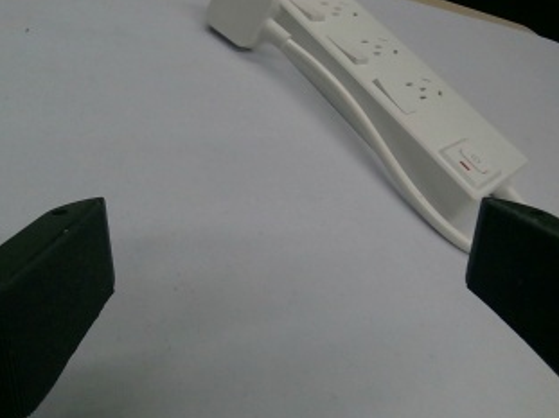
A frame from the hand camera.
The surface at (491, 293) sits 91 mm from the camera.
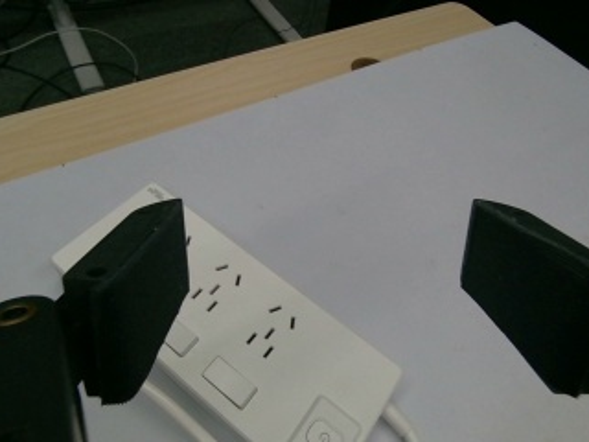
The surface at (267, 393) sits 220 mm from the camera.
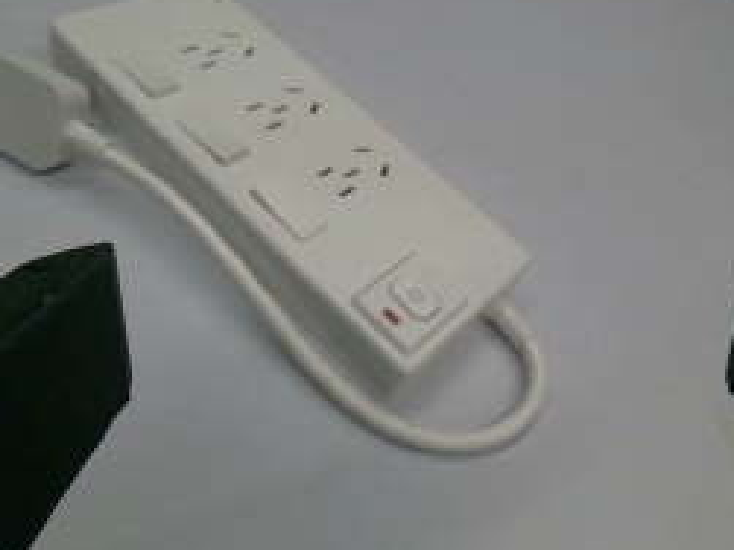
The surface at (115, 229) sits 247 mm from the camera.
